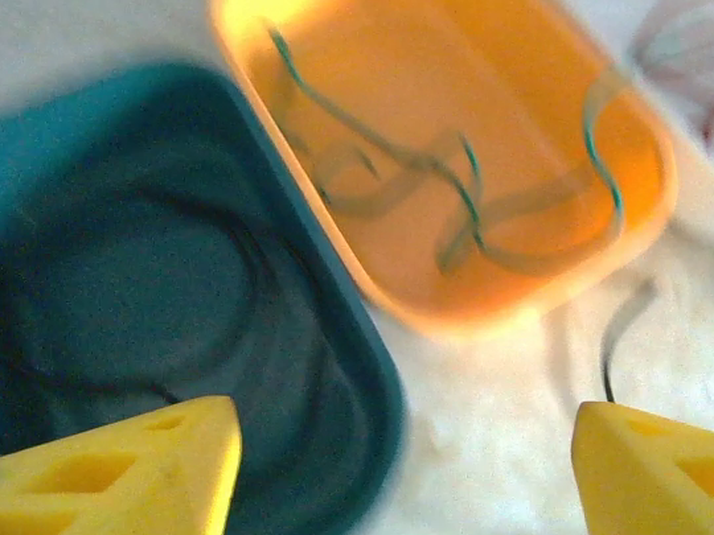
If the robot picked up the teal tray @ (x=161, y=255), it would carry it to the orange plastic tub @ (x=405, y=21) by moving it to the right in the frame.
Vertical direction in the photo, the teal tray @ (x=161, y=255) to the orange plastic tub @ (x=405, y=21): up.
